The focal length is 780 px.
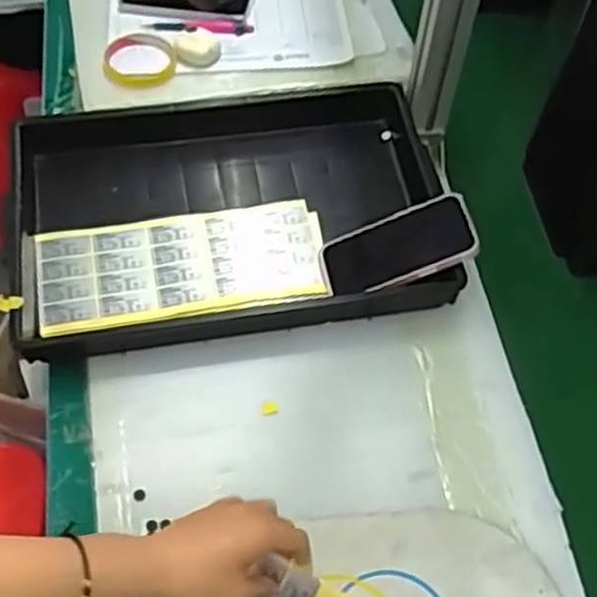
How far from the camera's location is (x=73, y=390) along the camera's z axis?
0.723 m

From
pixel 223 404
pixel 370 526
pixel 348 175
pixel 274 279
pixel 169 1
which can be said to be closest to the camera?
pixel 370 526

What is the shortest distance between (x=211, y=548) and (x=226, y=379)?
246mm

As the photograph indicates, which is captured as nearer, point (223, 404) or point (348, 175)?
point (223, 404)

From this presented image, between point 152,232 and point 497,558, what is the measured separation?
1.510ft

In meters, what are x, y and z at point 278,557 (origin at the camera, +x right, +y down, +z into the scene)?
(-0.015, 0.192, 0.563)

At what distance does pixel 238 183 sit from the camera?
872 millimetres

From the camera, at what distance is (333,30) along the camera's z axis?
1011 millimetres

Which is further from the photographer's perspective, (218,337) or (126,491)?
(218,337)

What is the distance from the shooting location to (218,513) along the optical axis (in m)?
0.545

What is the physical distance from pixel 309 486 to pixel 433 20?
46.5cm

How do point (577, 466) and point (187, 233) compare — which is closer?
point (187, 233)

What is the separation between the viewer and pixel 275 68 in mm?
974

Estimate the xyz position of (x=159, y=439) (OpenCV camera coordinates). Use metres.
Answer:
(-0.125, 0.128, 0.693)

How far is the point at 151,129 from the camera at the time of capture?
0.880 metres

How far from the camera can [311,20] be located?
40.49 inches

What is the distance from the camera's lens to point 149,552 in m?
0.488

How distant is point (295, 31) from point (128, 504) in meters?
0.640

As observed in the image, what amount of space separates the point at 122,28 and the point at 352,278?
1.628 feet

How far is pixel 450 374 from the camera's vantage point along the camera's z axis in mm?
725

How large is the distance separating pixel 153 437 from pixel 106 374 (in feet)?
0.271

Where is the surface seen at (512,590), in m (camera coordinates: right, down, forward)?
(0.174, 0.238, 0.615)

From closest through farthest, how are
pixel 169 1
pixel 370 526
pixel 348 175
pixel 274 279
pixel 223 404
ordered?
1. pixel 370 526
2. pixel 223 404
3. pixel 274 279
4. pixel 348 175
5. pixel 169 1
